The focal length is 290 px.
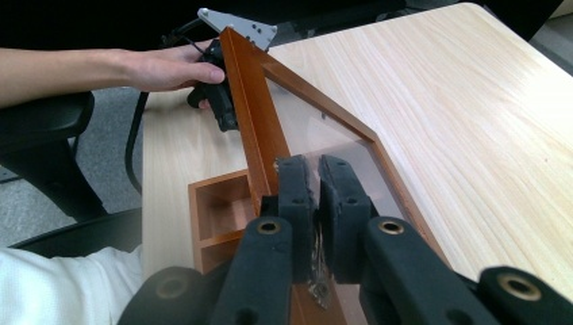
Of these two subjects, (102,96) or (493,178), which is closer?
(493,178)

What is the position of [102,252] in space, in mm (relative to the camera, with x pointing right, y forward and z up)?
(-263, 417, -129)

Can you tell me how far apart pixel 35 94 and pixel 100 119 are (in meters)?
1.158

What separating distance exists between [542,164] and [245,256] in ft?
1.368

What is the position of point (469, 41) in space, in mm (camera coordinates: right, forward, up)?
(298, 473, 196)

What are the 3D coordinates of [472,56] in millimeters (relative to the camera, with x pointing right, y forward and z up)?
(289, 453, 164)

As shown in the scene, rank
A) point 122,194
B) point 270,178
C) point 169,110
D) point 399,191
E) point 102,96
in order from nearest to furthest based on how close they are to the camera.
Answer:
point 270,178
point 399,191
point 169,110
point 122,194
point 102,96

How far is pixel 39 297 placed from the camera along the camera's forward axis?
1.005 feet

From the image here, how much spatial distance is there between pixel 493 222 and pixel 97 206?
0.604 meters

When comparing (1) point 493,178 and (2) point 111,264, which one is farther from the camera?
(2) point 111,264

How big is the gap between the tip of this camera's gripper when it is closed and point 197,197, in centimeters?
20.9

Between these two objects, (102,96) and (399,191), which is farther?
(102,96)

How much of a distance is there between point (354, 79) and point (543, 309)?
1.395 feet

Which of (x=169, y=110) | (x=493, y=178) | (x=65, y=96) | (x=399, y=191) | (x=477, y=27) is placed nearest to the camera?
(x=399, y=191)

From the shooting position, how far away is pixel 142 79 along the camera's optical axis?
34.4cm

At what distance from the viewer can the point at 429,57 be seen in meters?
0.459

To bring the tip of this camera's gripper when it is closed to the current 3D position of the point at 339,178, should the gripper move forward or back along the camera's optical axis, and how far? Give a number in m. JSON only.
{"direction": "back", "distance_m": 0.021}

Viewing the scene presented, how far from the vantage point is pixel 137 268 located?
384mm

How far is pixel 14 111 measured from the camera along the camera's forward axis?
1.148ft

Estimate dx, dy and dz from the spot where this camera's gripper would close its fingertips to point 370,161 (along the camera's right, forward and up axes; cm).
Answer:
(7.8, 18.9, 0.7)

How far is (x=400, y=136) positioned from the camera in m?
0.379

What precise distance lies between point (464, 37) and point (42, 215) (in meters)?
1.404

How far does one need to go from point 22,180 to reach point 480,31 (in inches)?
62.39

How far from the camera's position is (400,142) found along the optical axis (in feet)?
1.223

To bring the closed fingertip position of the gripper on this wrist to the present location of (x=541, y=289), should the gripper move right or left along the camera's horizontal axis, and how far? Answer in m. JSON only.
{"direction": "right", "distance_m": 0.039}

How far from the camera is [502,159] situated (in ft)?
1.145

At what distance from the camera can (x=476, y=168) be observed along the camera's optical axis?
13.57 inches
